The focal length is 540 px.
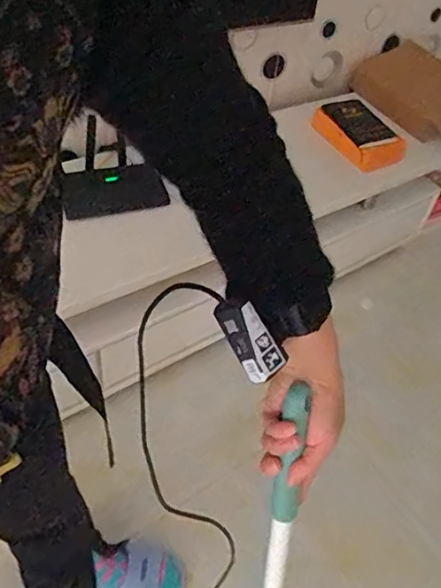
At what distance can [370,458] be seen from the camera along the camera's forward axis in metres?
1.37

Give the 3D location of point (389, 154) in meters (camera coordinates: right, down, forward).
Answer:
(0.462, -0.381, 1.387)

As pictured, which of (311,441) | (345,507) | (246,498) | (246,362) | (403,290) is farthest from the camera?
(403,290)

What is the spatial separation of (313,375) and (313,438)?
0.06 m

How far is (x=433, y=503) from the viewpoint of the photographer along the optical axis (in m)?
1.30

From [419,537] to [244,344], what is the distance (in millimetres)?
1063

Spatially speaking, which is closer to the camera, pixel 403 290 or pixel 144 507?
pixel 144 507

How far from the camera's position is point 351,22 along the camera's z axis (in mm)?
1512

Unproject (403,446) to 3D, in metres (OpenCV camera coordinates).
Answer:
(0.485, 0.397, 1.420)

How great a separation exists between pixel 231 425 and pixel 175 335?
0.791 feet

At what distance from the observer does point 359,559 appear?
4.096 feet

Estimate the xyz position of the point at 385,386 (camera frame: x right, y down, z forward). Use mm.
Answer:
(484, 265, 1554)

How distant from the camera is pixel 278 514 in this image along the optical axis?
54.6 centimetres

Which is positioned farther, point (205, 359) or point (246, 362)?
point (205, 359)

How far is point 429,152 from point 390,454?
0.89 metres

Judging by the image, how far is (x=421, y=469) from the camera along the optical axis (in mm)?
1369

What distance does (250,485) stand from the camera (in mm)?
1192

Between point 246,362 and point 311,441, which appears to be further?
point 311,441

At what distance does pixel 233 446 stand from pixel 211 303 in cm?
31.6

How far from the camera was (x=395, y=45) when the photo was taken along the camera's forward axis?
164.8cm

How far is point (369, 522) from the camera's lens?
1.28 metres

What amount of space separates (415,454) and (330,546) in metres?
0.33

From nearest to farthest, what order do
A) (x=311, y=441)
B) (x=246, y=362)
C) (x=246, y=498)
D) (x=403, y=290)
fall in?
(x=246, y=362) → (x=311, y=441) → (x=246, y=498) → (x=403, y=290)
